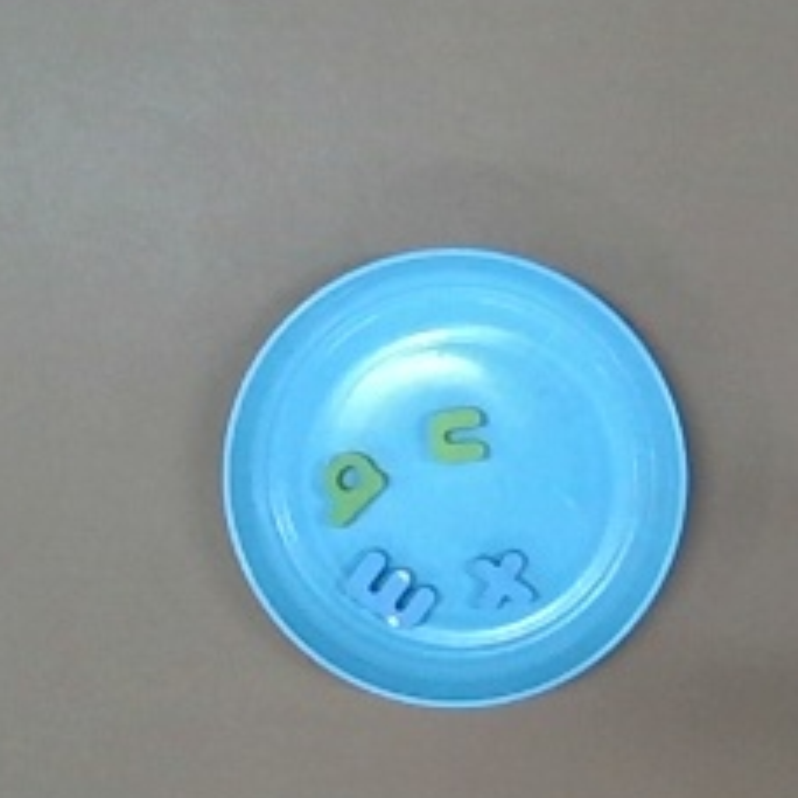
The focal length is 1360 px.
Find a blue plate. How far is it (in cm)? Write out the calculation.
Position in the image: (456, 449)
Opposite edges: (225, 477), (687, 477)
Span in the image = 687 - 225 = 462 px
Physical span ≈ 19.9 cm
Depth = focal length × physical span / span in the image = 1360 × 19.9 / 462 = 58.6 cm
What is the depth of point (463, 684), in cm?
60.7
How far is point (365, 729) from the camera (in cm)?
62.6
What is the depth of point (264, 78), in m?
0.580
